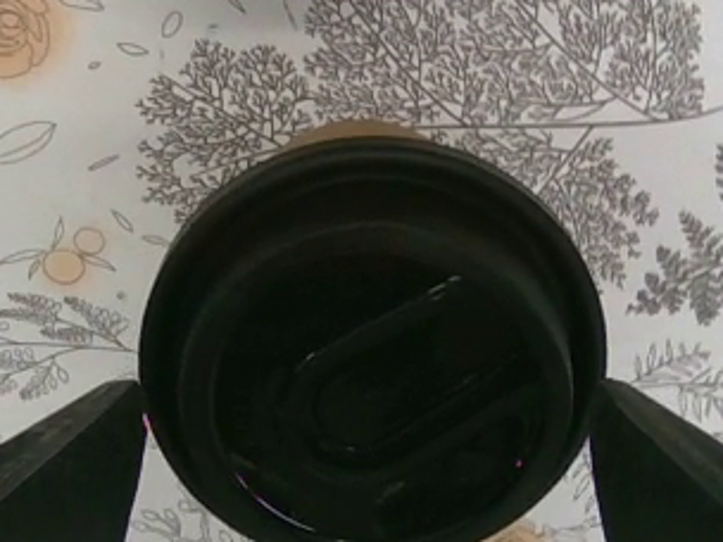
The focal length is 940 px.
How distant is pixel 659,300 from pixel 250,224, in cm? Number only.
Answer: 15.7
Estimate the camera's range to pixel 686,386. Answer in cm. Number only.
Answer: 28.6
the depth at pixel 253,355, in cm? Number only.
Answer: 16.3
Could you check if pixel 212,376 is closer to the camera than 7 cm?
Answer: No.
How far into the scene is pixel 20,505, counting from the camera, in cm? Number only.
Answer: 10.0
